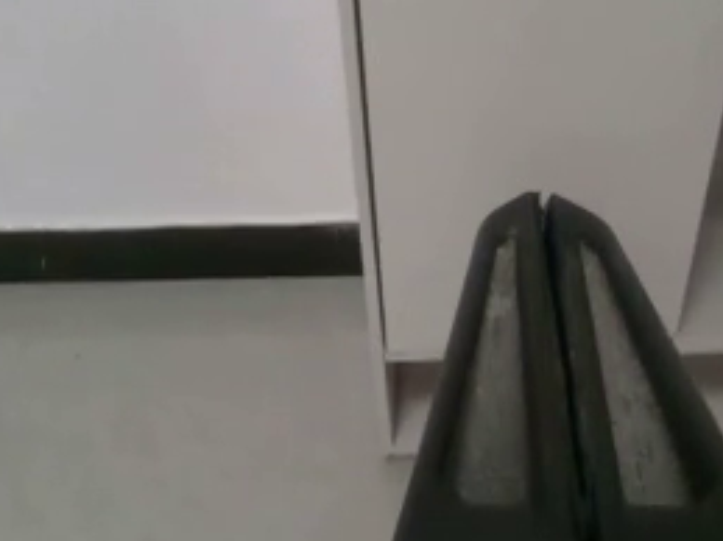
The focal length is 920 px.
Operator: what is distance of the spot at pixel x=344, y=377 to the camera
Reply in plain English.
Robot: Maybe 1.009 m.
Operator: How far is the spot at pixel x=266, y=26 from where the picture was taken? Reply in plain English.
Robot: Close to 0.929 m.
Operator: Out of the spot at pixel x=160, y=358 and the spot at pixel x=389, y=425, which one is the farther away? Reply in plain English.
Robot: The spot at pixel x=160, y=358 lies farther out.
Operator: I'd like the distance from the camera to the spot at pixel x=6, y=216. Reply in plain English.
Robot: Around 1.098 m.
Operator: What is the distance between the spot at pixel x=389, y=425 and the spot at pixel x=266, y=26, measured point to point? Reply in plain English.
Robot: About 0.410 m.
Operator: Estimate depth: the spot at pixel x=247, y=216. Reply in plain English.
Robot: It's about 1.083 m away.
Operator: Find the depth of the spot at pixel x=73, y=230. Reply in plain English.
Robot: Roughly 1.103 m from the viewpoint.
